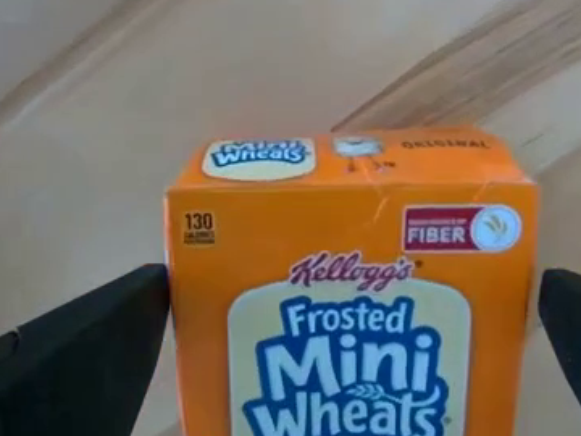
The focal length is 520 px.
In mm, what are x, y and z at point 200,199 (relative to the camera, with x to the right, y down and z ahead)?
(-17, -4, 98)

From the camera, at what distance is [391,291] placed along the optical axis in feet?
0.327

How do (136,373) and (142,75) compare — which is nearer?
(136,373)

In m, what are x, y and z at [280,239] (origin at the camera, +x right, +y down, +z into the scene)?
(-0.002, 0.004, 0.098)

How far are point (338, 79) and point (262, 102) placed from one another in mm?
20

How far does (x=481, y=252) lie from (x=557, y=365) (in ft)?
0.277

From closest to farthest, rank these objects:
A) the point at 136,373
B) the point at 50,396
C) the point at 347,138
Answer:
the point at 50,396, the point at 136,373, the point at 347,138

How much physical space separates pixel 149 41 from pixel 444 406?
0.352 ft

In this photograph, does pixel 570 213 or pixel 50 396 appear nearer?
pixel 50 396

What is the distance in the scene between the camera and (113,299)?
8.9 cm

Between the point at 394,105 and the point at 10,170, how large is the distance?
0.336 feet

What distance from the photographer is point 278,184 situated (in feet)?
0.321

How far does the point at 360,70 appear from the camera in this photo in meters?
0.130

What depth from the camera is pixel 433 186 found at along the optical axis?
95mm

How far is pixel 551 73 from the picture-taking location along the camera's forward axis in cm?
13.0

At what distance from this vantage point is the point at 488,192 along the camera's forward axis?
0.311 feet

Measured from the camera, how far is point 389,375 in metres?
0.104

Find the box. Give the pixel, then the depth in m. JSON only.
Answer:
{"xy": [355, 304], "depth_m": 0.101}
